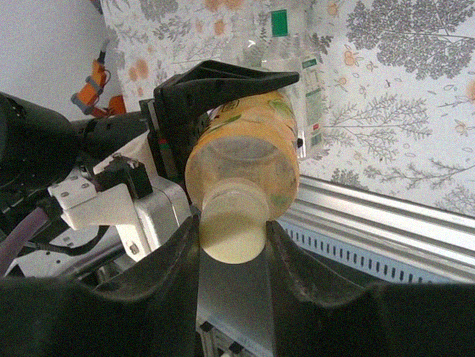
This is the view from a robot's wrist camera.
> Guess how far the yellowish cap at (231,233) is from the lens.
5.4 in
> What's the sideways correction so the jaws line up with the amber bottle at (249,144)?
Right by 0.3 in
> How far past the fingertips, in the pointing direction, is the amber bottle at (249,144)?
1.6 in
